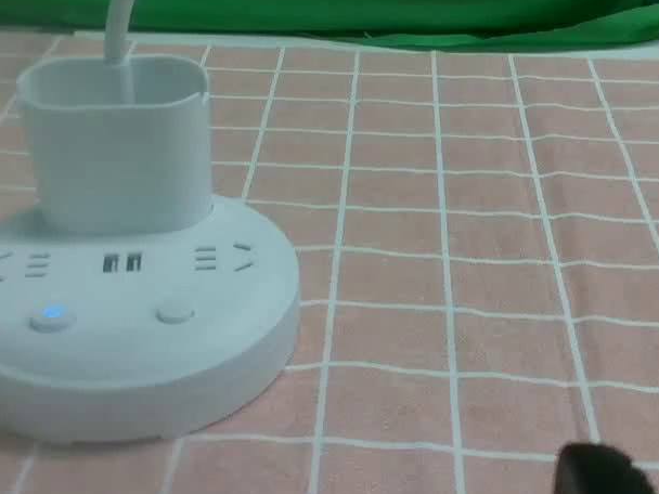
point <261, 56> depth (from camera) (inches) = 24.1
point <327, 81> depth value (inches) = 23.0
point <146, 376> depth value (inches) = 12.9
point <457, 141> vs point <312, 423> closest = point <312, 423>
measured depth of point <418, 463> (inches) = 13.0
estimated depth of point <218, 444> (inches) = 13.2
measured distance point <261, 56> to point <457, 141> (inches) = 6.1
